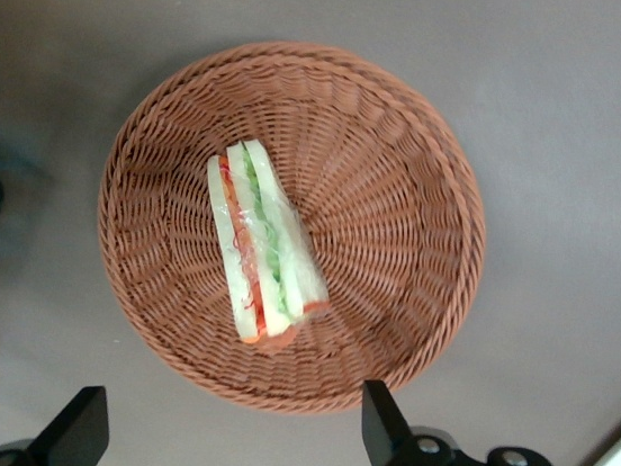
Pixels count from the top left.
Say how far the basket at (408, 166) is from the surface at (339, 125). Tell me briefly.
approx 62 mm
Work out how far the surface at (325, 359) is from the surface at (87, 335). Tell me briefly.
Roughly 247 mm in a straight line.
Estimate how far from the lens the basket at (408, 166) is. Answer in a sentence.
It's 340 mm away.
